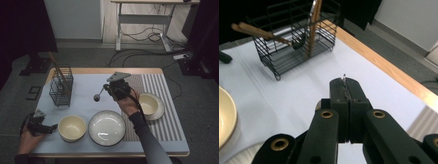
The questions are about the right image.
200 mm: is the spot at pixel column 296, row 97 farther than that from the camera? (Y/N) Y
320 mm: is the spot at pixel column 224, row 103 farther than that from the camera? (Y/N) N
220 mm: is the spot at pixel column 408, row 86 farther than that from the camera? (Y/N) Y
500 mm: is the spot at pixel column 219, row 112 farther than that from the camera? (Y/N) N
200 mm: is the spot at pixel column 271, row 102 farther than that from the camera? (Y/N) Y
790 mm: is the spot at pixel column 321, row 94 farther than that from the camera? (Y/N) N
